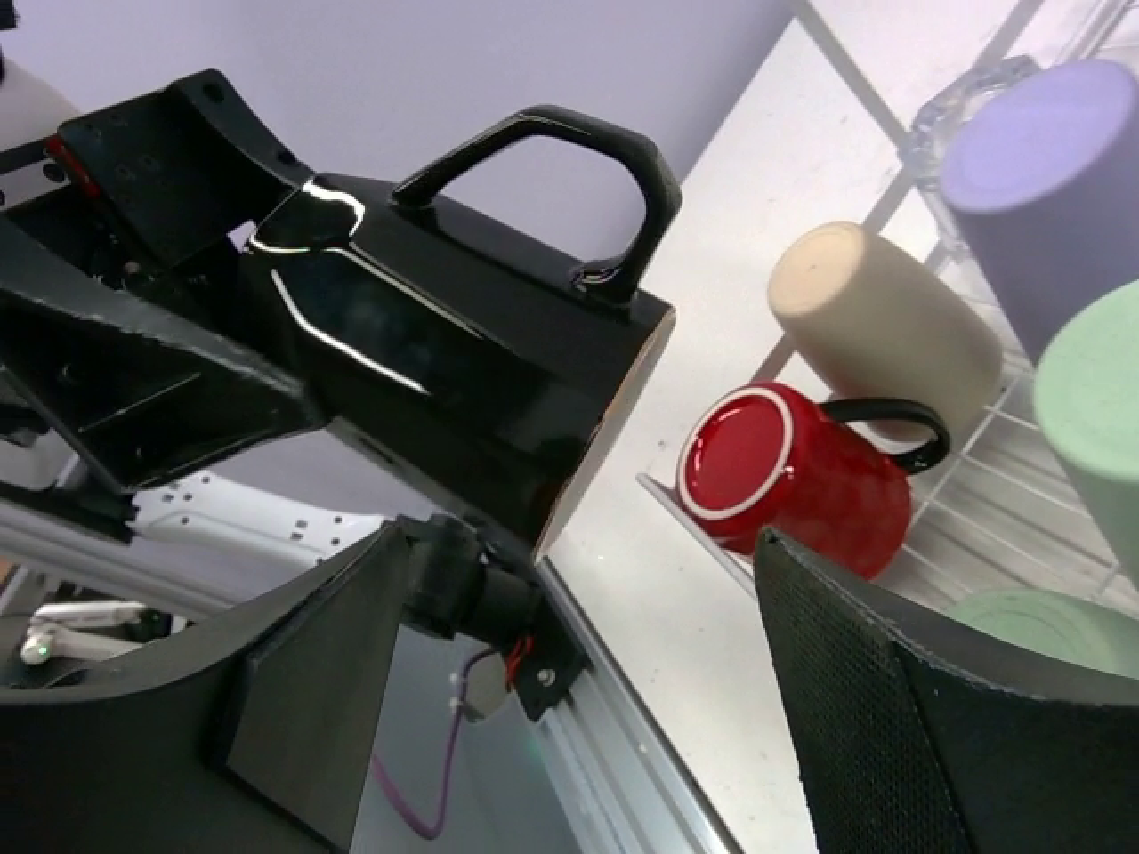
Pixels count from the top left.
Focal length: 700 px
What's the length of the vector from the pale green cup at <1095, 429> to the lavender cup at <1050, 178> (m)? No need to be exact. Format: JSON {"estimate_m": 0.09}
Not the pixel distance, the real one: how far is the black cup at <447, 356> from the red cup at <801, 477> (m)? No need to be exact. Format: JSON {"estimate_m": 0.19}
Determine the physical width of the tan cup at <881, 328>. In m, please. No need to be exact. Format: JSON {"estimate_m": 0.07}
